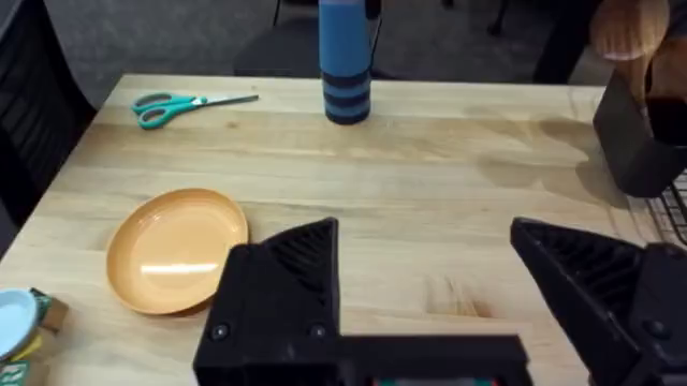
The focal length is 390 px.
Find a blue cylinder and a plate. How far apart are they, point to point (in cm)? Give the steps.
Blue cylinder: pixel (344, 64), depth: about 55.1 cm
Plate: pixel (176, 252), depth: about 51.8 cm
Offset in the image plane: about 34.2 cm
Depth offset = 55.1 - 51.8 = 3.3 cm
Distance = sqrt(offset in the image plane^2 + depth offset^2) = sqrt(34.2^2 + 3.3^2) = 34.4 cm
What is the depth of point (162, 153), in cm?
62.3
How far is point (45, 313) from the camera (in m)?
0.445
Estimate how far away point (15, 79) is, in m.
0.630
